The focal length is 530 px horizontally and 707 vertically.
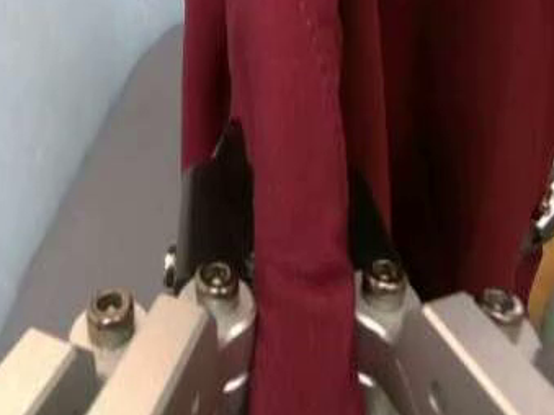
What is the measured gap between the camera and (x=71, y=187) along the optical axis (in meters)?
0.799

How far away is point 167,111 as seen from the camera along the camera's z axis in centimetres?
83.2

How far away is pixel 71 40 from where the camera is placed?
0.786 metres

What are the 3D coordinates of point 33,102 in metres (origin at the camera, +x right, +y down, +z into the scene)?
(-0.352, -0.113, 0.719)

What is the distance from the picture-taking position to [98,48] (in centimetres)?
85.2

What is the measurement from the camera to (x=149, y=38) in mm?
938

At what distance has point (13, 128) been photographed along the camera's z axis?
689 millimetres

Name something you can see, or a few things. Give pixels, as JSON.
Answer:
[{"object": "red shirt", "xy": [298, 90]}]

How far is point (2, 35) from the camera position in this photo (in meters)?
0.656

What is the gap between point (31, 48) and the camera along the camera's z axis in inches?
27.89

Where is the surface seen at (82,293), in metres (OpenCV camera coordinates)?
(-0.262, 0.087, 0.690)
